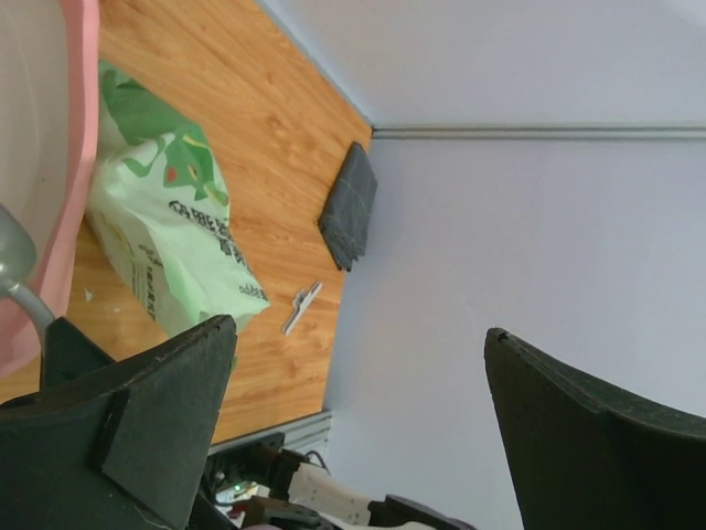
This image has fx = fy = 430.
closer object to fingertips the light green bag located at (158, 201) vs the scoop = the scoop
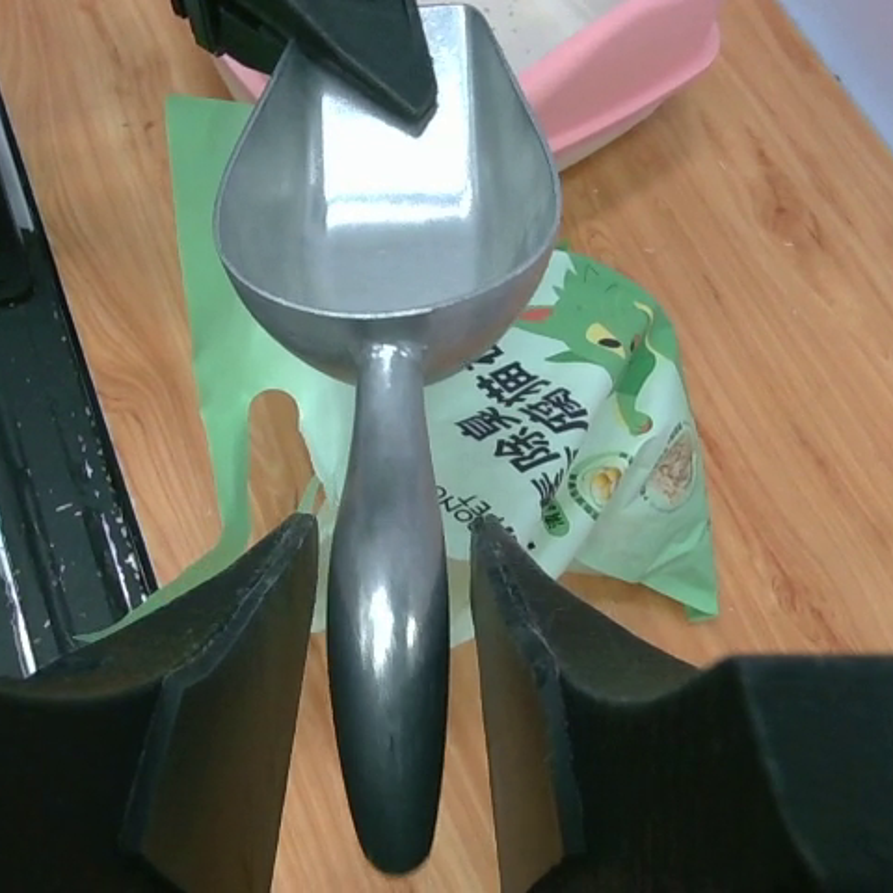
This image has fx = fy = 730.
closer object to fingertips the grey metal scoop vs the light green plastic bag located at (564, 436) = the grey metal scoop
